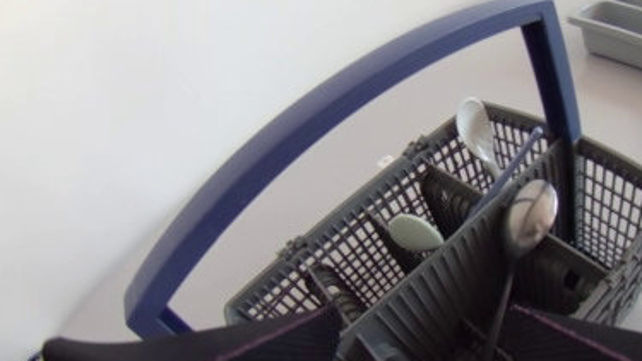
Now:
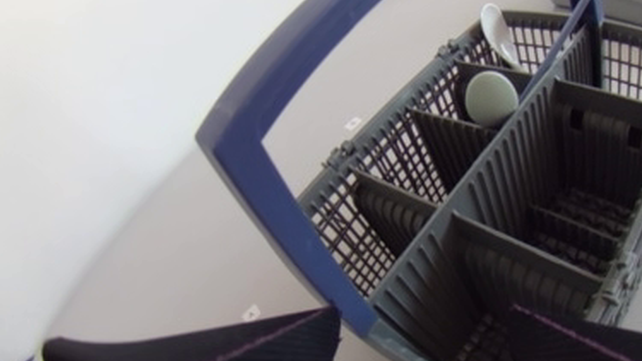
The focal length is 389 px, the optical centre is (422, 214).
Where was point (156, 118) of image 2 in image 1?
[188, 131]
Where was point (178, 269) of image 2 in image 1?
[203, 285]
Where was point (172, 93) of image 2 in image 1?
[205, 108]
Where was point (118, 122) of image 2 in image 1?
[150, 131]
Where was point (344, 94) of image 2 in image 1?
[377, 128]
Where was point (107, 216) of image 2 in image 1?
[131, 221]
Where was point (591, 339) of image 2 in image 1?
on the gripper
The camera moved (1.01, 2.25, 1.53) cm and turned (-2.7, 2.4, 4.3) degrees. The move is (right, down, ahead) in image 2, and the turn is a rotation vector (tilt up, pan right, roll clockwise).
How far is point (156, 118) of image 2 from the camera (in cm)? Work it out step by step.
Match in image 1: (188, 131)
Lens distortion: too large to triangulate
Depth ≈ 49.5 cm
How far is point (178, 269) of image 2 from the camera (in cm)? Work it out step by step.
Match in image 1: (203, 285)
Lens distortion: too large to triangulate
Depth ≈ 38.6 cm
